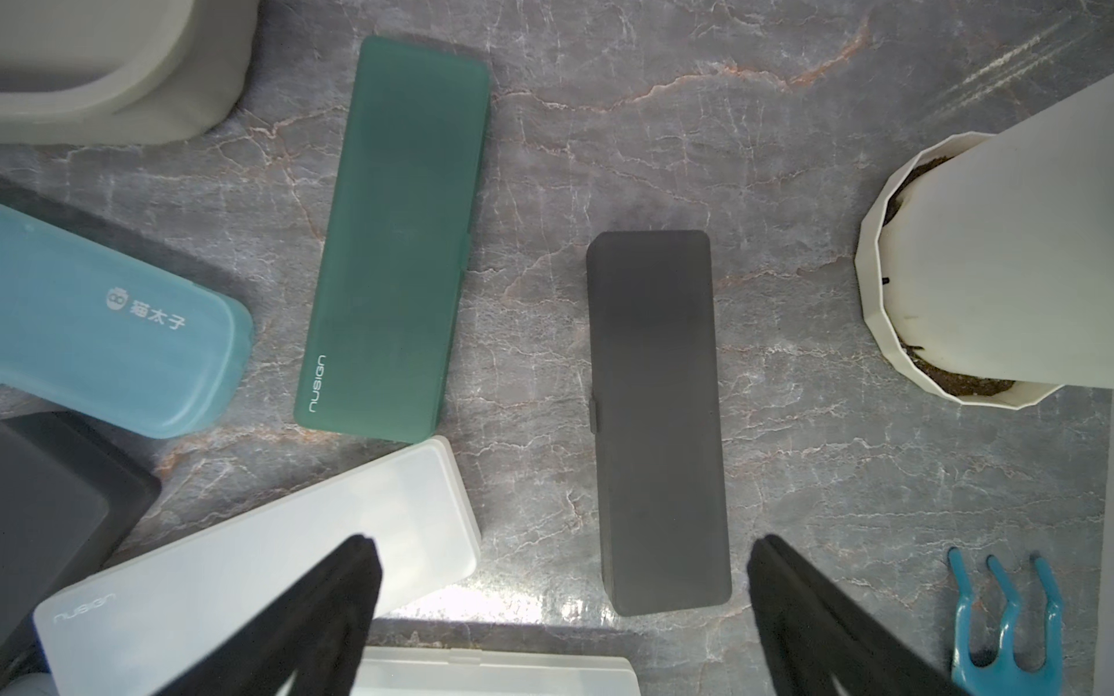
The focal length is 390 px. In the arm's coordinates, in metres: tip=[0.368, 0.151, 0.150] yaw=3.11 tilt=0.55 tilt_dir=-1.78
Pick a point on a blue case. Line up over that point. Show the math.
Blue case: pixel (122, 341)
Where the gripper would land: (536, 449)
Error right in the image ~ -0.208 m
Error up in the image ~ 0.054 m
Image right, in the arm's axes = (cos(yaw), sin(yaw)) = (cos(3.11), sin(3.11)) = (-1.000, 0.032)
Image up, in the arm's axes = (-sin(yaw), cos(yaw)) = (-0.032, -1.000)
Move = error right * image right + error up * image up = -0.208 * (-1.000, 0.032) + 0.054 * (-0.032, -1.000) = (0.206, -0.061) m
Goal = tip + move = (0.368, 0.151) + (0.206, -0.061) = (0.574, 0.090) m
Distance to move = sqrt(0.206**2 + (-0.061)**2) = 0.215 m
Lined up already (within 0.02 m)? 0.215 >= 0.02, so no
